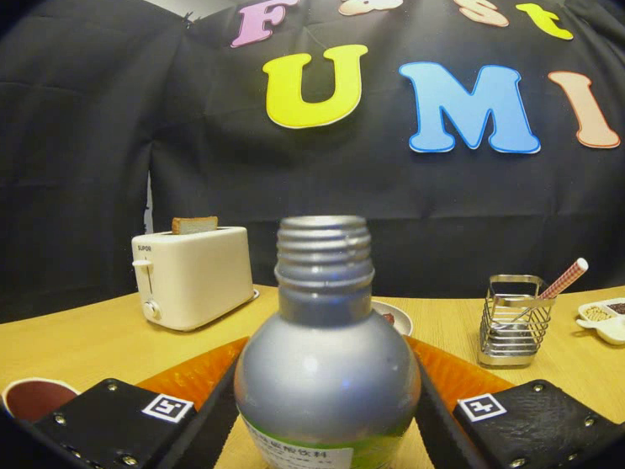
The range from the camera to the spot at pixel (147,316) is 0.383 m.
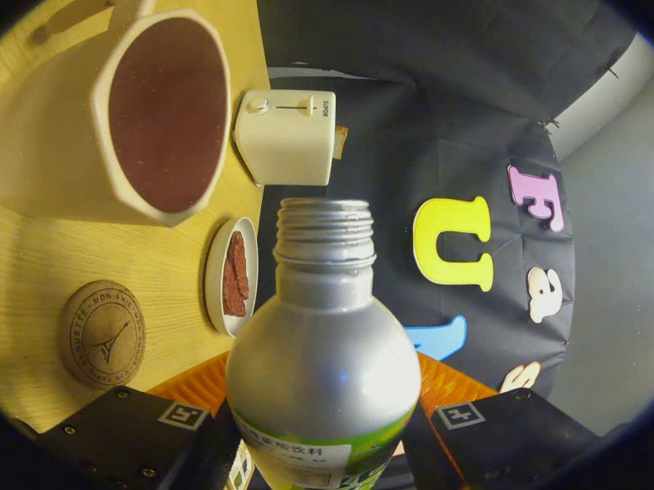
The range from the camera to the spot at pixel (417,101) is 0.864 m.
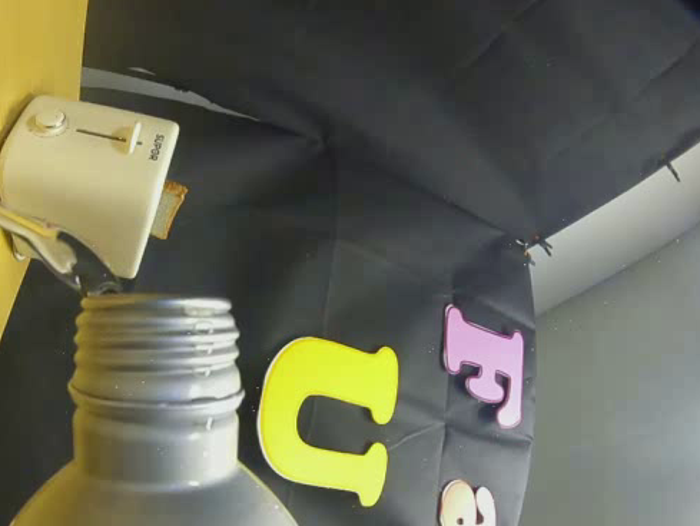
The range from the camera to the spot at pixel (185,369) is 0.069 m.
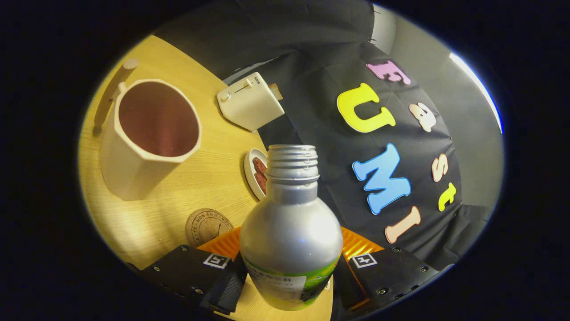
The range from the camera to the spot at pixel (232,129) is 0.408 m.
